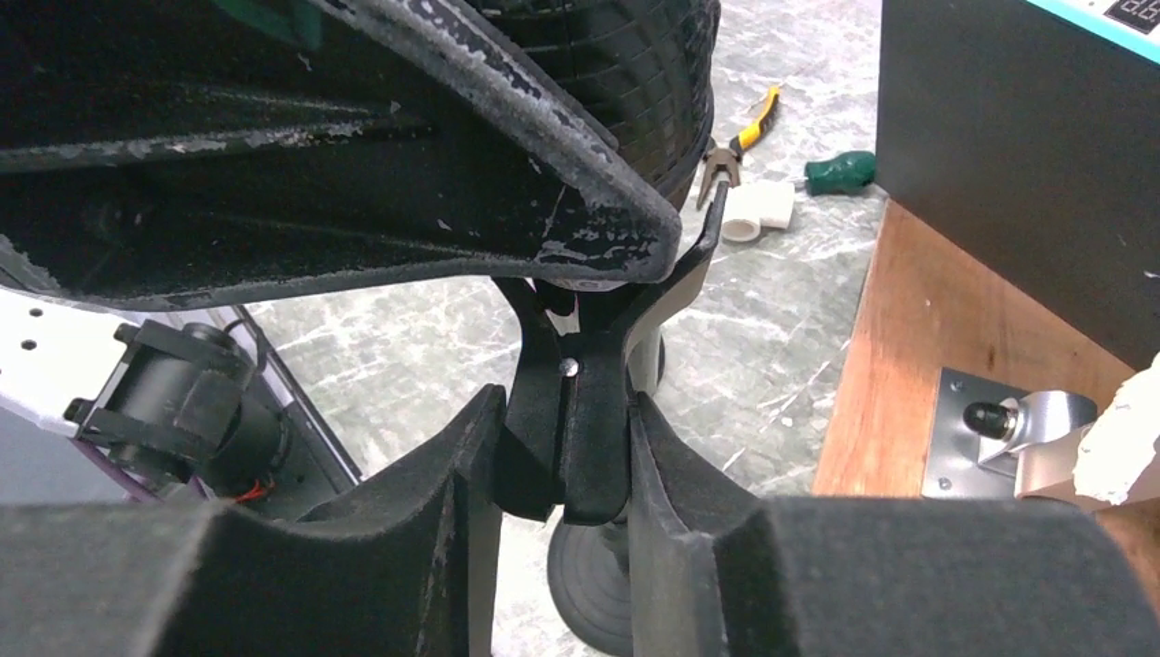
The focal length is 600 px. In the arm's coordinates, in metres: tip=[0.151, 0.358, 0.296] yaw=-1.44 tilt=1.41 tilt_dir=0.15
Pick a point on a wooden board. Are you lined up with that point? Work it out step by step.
Wooden board: pixel (944, 315)
Where the gripper would land, going straight down: (567, 400)
Gap right in the image ~ 0.243 m
Gap up in the image ~ 0.180 m
Image right, in the arm's axes = (cos(yaw), sin(yaw)) = (cos(-1.44), sin(-1.44)) = (0.130, -0.991)
Image up, in the arm's axes = (-sin(yaw), cos(yaw)) = (0.991, 0.130)
Move = gap right * image right + gap up * image up = 0.243 * (0.130, -0.991) + 0.180 * (0.991, 0.130) = (0.210, -0.217) m
New position = tip + move = (0.151, 0.358) + (0.210, -0.217) = (0.361, 0.141) m
Length of the move = sqrt(0.210**2 + (-0.217)**2) = 0.302 m
Lined up (within 0.02 m)? 0.302 >= 0.02, so no
